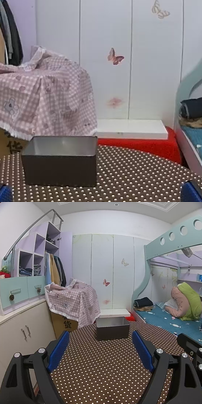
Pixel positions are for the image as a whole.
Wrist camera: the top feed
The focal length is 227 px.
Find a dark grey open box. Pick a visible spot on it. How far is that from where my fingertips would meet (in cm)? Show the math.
Where the fingertips would meet: at (95, 188), depth ≈ 12.9 cm
Dark grey open box: at (60, 160), depth ≈ 41.0 cm
Ahead = object depth − fingertip depth = 41.0 − 12.9 = 28.1 cm
Right of the fingertips ≈ -6.3 cm
Down from the fingertips ≈ 2.6 cm
Distance = √(ahead² + right² + down²) = √(28.1² + (-6.3)² + 2.6²) = 28.9 cm
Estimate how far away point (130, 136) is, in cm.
156.5
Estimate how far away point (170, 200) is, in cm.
37.3
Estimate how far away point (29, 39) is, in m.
1.657
